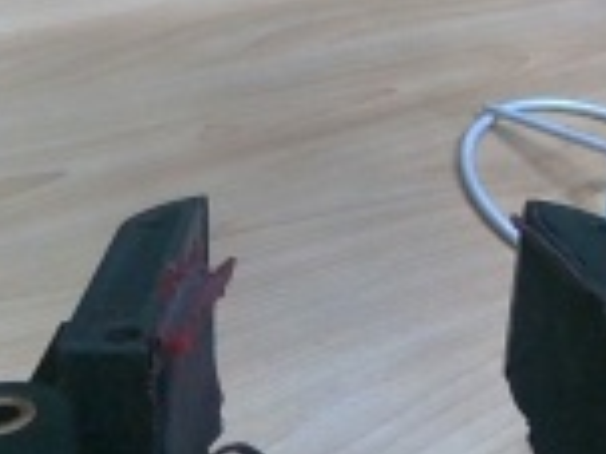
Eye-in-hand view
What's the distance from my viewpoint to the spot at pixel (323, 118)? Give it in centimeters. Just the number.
41.2
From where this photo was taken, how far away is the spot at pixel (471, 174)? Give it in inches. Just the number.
15.5
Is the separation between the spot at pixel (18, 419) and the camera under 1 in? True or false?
False
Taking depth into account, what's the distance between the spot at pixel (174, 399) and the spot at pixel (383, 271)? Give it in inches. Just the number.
10.5
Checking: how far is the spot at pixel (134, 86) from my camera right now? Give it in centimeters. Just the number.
40.4
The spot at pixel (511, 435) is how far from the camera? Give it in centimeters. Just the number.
29.8
